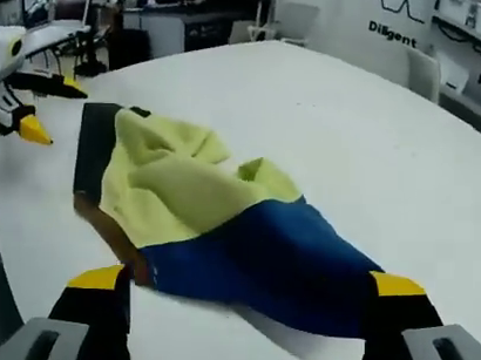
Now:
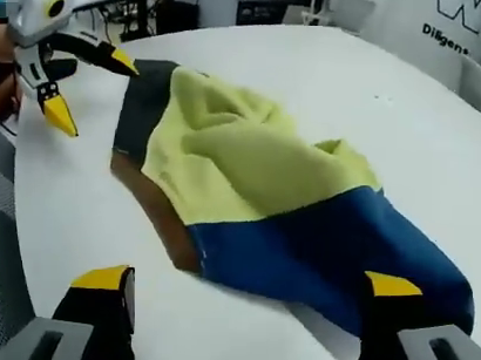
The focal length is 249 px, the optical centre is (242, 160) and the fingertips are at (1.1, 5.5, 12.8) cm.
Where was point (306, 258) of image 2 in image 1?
[238, 266]
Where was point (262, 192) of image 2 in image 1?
[193, 215]
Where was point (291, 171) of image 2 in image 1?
[211, 195]
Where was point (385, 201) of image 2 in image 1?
[301, 208]
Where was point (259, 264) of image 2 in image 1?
[200, 274]
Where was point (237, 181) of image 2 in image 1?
[174, 207]
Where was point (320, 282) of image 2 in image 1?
[254, 285]
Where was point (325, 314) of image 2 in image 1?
[267, 314]
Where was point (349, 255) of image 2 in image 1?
[267, 258]
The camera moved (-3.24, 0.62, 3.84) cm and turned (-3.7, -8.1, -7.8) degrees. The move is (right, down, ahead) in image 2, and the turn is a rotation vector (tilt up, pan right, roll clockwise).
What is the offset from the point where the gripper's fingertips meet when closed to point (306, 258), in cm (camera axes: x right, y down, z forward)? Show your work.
Match in image 1: (238, 266)
Lens distortion: too large to triangulate
Depth: about 15.5 cm
Right of the camera: about 4.3 cm
Down from the camera: about 6.7 cm
Offset = (right, down, depth) - fingertips = (4.3, 6.7, 15.5) - (1.1, 5.5, 12.8) = (3.2, 1.2, 2.7) cm
Is that point where the fingertips would close? no
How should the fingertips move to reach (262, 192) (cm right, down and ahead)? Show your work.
Match in image 1: (193, 215)
Lens distortion: small
Without the rotation = (193, 215) rotated by (3.7, 8.1, 7.8) degrees = (223, 193)
Shift in x = 223 - 262 = -39 px
Pixels from centre = 223 - 242 = -19 px
Depth = (focal length * move right - pixels from centre * move ahead) / shift = (249 * (-3.24) - (-19) * 3.84) / (-39) = (-806.76 - (-72.96)) / (-39) = -733.8 / (-39) = 18.8 cm
Right of the camera = (x - centre x) * depth / focal length = (262 - 242) * 18.8 / 249 = 1.5 cm
Down from the camera = (y - centre y) * depth / focal length = (192 - 160) * 18.8 / 249 = 2.4 cm
Offset = (right, down, depth) - fingertips = (1.5, 2.4, 18.8) - (1.1, 5.5, 12.8) = (0.4, -3.1, 6.0) cm
Is that point where the fingertips would close? no
